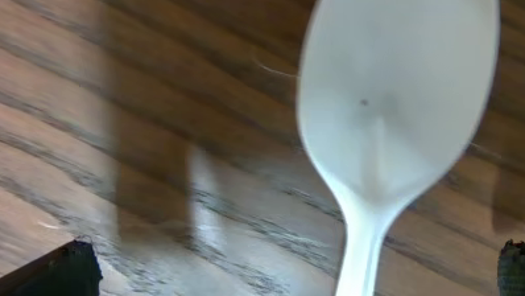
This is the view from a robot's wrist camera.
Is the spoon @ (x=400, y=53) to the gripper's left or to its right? right
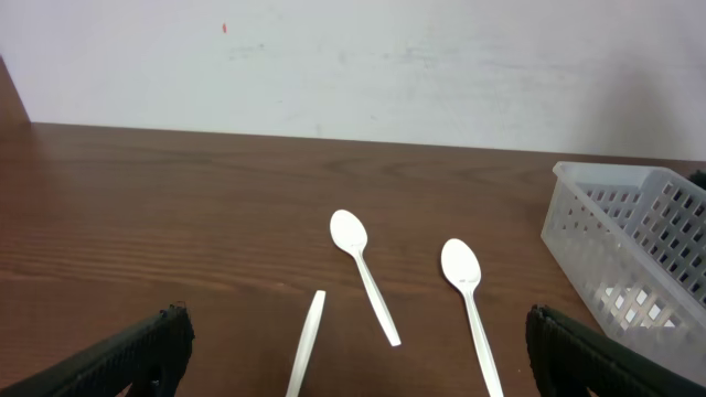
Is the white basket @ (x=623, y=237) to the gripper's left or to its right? right
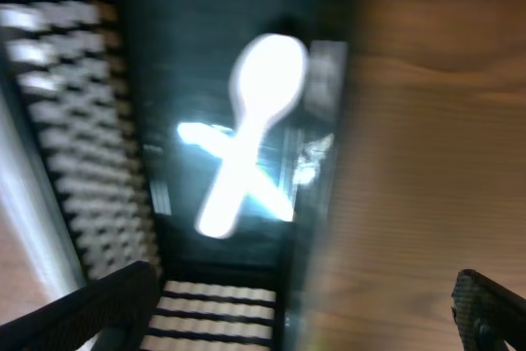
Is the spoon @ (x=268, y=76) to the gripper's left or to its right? left
